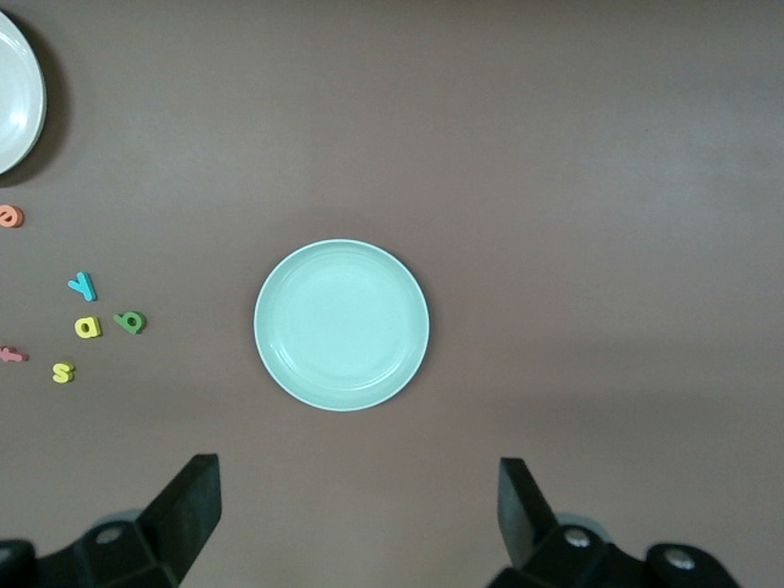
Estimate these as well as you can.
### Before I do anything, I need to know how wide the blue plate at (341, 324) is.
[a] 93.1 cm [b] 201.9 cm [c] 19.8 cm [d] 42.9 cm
[c] 19.8 cm

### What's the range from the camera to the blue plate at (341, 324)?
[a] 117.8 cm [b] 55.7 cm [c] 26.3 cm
[b] 55.7 cm

